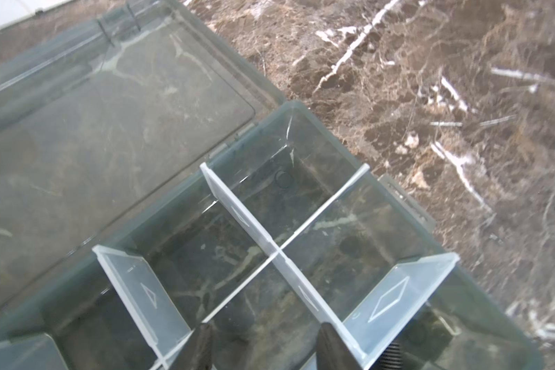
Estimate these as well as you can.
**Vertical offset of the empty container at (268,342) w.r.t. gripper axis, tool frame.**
Down: 0.064 m

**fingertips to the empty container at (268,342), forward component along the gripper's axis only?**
0.040 m

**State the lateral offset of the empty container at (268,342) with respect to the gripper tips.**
Right: 0.003 m

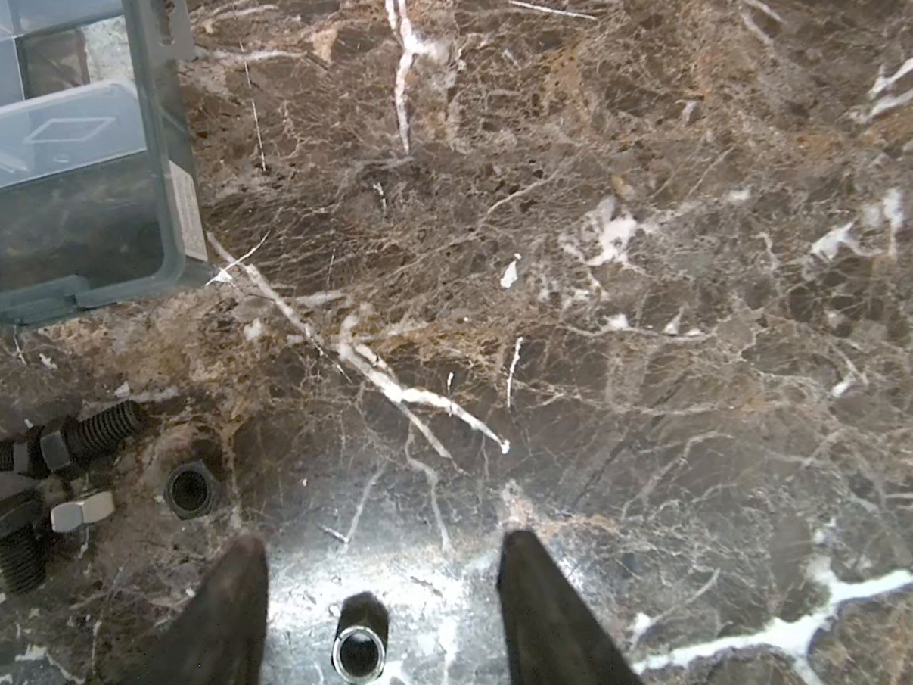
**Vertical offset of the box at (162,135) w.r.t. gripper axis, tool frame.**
Up: 0.047 m

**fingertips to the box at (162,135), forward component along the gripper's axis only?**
0.123 m

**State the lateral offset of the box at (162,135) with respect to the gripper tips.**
Left: 0.082 m

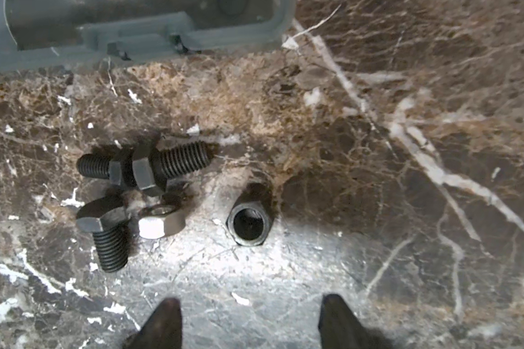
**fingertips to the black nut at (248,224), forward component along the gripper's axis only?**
0.054 m

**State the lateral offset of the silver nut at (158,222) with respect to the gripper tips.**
Left: 0.044 m

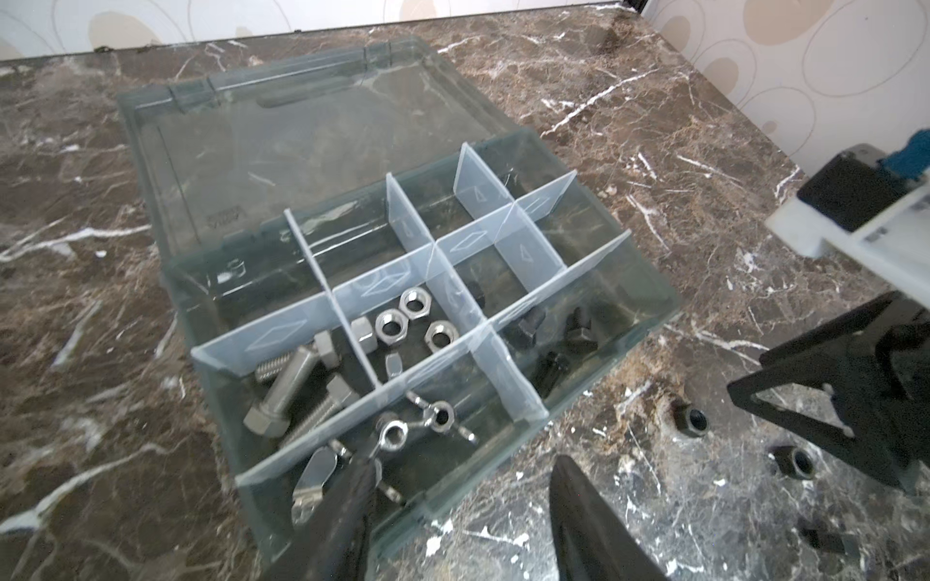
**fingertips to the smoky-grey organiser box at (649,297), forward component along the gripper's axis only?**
0.174 m

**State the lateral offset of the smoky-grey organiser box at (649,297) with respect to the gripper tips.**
Right: 0.155 m

